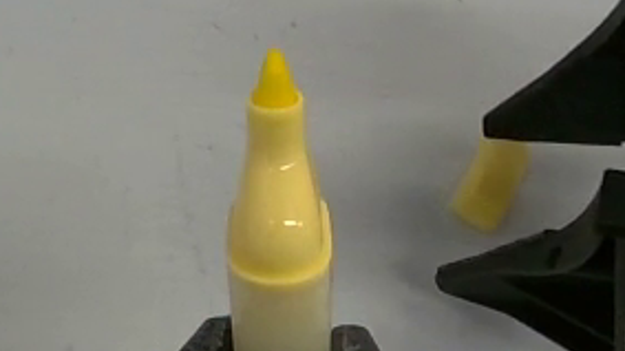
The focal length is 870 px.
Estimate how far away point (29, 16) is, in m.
0.379
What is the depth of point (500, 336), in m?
0.386
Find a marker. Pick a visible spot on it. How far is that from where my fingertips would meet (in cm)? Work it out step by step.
Where the fingertips would meet: pixel (290, 344), depth ≈ 14.9 cm
Marker: pixel (281, 232), depth ≈ 10.8 cm
Forward = object depth − fingertip depth = 10.8 − 14.9 = -4.1 cm
Right of the fingertips ≈ 0.0 cm
Down from the fingertips ≈ -1.8 cm
Straight-line distance = √(forward² + right² + down²) = √((-4.1)² + 0.0² + (-1.8)²) = 4.5 cm
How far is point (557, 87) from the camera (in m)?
0.345
